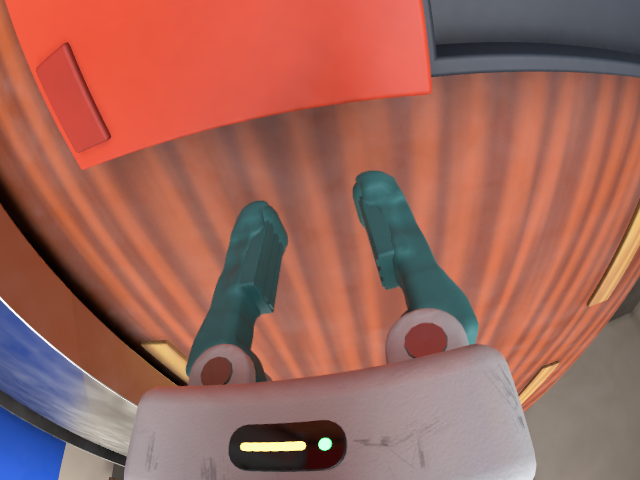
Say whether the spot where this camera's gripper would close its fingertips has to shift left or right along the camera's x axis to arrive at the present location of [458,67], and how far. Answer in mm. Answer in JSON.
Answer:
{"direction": "right", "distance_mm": 51}

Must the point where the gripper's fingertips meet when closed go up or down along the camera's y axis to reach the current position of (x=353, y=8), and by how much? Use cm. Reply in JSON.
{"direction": "up", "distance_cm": 5.3}

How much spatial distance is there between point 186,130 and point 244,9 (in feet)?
0.16

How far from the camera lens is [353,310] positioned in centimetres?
24.9

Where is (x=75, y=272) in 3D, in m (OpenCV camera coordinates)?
(-0.208, 0.028, 0.215)

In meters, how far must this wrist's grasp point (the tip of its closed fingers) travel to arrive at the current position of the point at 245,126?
0.06

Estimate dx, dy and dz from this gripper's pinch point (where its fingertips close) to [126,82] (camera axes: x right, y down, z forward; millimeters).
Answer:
(-71, -47, -29)

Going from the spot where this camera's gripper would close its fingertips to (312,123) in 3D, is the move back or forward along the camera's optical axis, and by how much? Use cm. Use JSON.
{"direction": "forward", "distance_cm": 2.5}

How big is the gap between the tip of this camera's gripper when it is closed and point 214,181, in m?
0.08

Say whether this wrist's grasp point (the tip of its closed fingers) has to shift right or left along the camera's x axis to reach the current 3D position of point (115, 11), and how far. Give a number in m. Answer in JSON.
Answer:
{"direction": "left", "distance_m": 0.070}

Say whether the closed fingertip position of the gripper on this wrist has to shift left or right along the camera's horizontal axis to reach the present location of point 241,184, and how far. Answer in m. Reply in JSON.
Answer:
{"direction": "left", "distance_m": 0.042}

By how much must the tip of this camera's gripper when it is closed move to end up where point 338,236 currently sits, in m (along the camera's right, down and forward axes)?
(0.012, 0.009, 0.074)

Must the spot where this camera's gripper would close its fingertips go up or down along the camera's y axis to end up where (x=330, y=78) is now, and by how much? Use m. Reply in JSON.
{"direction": "up", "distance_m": 0.038}

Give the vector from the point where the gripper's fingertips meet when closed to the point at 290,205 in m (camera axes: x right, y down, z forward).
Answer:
(-0.016, -0.008, 0.057)

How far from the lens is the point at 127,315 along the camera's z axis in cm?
25.4

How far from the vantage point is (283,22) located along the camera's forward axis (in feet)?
0.25

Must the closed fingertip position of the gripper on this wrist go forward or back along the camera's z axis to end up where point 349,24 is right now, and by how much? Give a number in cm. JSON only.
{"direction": "back", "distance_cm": 4.7}

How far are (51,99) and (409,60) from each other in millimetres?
145

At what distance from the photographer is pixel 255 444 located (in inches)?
1.63

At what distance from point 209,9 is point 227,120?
3.9cm
